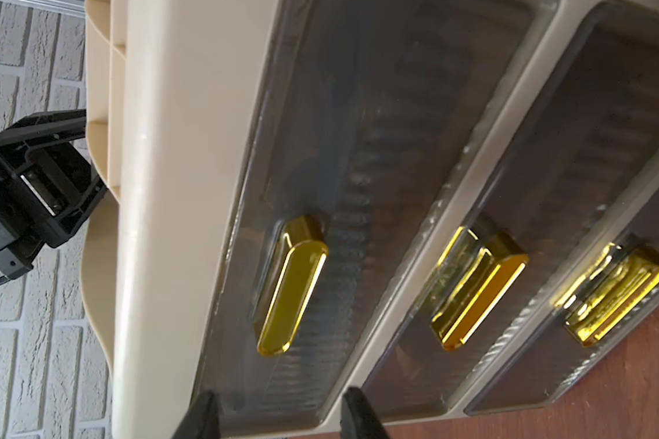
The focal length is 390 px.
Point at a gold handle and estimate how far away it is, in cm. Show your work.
Pixel: (298, 250)
Endpoints: (267, 278), (310, 295)
Size in pixels = sqrt((310 - 267)^2 + (295 - 278)^2) = 46 px
Real size ≈ 1.4 cm
Depth = focal length * real size / size in pixels = 390 * 1.4 / 46 = 11.9 cm
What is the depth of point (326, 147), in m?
0.105
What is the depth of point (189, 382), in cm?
13.8
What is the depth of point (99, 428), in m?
0.622
